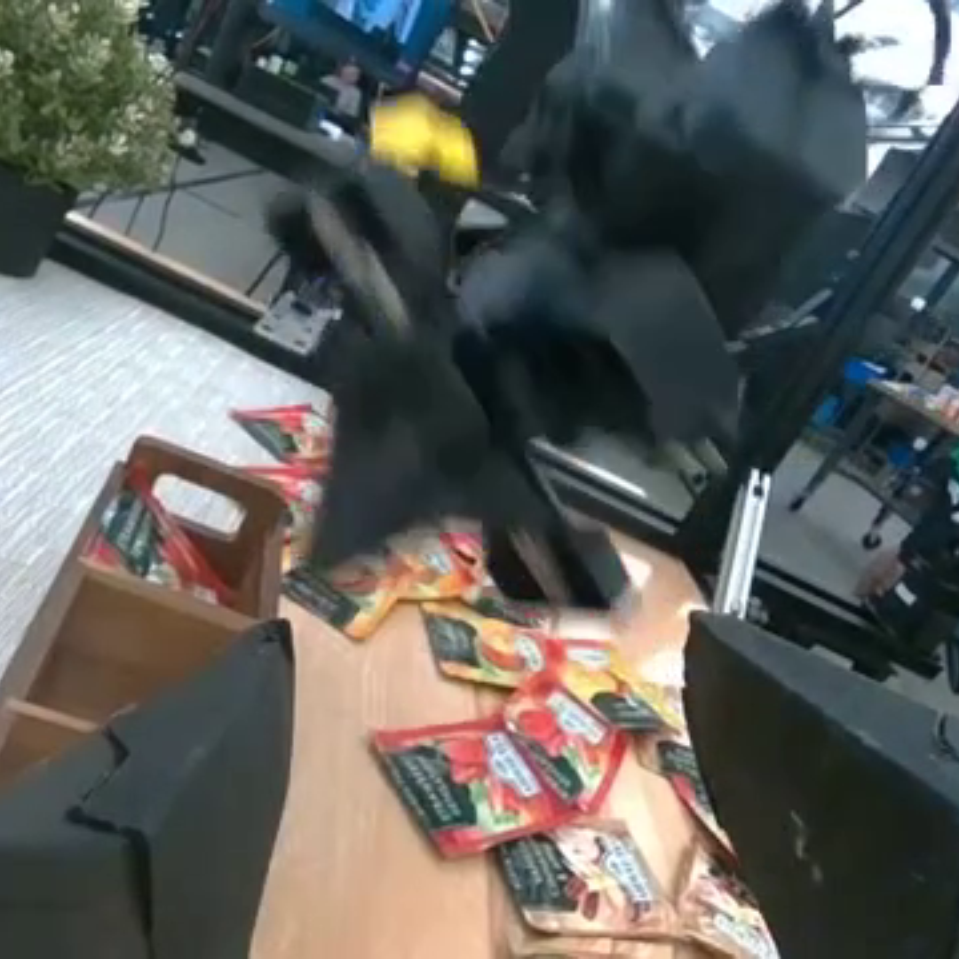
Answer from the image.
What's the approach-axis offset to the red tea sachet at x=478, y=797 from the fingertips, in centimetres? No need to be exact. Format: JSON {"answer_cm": 19}
